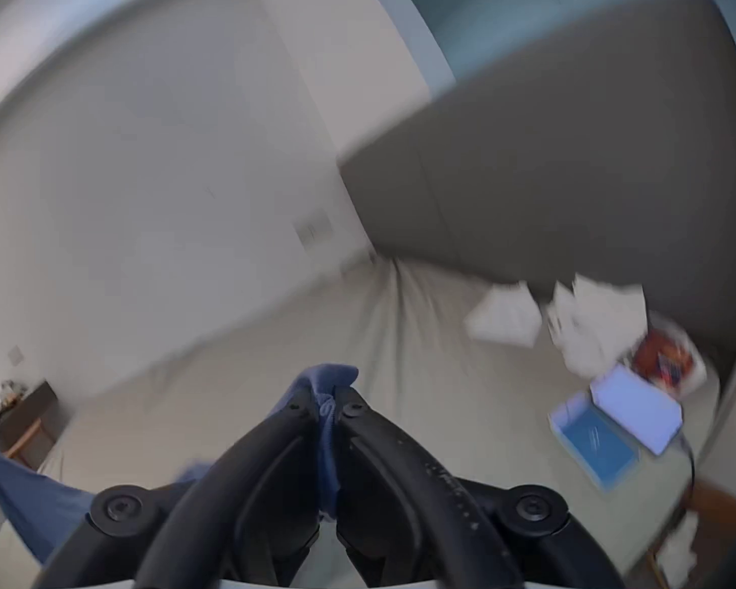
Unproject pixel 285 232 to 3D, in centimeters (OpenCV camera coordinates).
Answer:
(-40.3, -30.3, 135.0)

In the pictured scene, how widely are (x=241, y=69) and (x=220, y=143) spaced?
42.6 cm

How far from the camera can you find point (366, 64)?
72.1 cm

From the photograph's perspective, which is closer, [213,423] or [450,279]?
[213,423]

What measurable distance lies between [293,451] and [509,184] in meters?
0.575

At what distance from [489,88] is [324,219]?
110.9 cm

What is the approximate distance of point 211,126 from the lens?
3.542 ft

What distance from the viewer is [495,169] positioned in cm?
50.3

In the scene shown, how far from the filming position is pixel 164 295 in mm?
1189

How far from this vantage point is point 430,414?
0.473m

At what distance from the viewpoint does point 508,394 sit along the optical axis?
1.427 feet

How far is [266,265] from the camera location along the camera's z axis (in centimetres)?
135.3

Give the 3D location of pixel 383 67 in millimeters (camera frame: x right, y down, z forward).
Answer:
(67, -661, 671)

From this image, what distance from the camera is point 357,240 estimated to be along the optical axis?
1491 mm

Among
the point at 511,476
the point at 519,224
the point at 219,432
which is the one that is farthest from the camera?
the point at 219,432

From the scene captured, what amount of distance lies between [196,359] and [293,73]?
1500 mm

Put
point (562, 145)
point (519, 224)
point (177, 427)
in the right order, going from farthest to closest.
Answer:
point (177, 427) > point (519, 224) > point (562, 145)

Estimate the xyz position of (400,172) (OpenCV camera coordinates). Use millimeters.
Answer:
(106, -371, 831)

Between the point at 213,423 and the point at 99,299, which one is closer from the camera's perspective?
the point at 213,423

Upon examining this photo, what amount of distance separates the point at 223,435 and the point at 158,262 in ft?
3.277

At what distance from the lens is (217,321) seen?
132.0 centimetres

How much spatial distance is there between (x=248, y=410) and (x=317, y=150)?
3.979 feet
